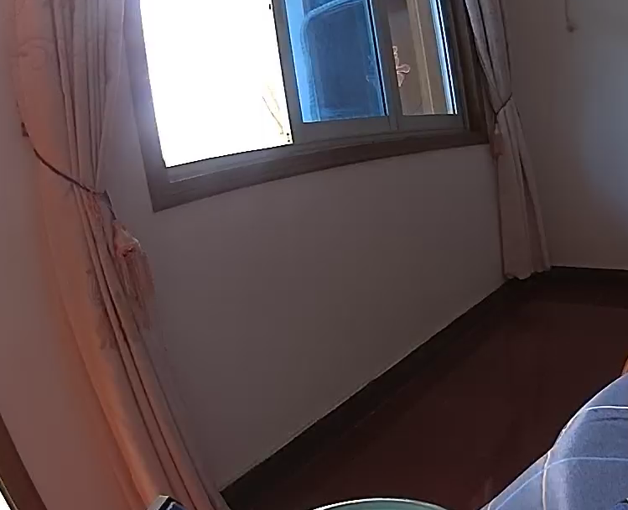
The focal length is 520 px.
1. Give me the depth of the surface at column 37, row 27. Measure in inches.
32.6 inches or so.
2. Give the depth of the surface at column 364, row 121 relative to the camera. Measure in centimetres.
It's 183.9 centimetres away.
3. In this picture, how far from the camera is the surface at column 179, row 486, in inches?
Its depth is about 39.9 inches.
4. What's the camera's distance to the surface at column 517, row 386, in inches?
Around 68.1 inches.
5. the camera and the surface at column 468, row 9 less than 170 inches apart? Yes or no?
Yes.
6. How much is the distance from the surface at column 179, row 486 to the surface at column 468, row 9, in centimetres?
Best guess: 233.4 centimetres.
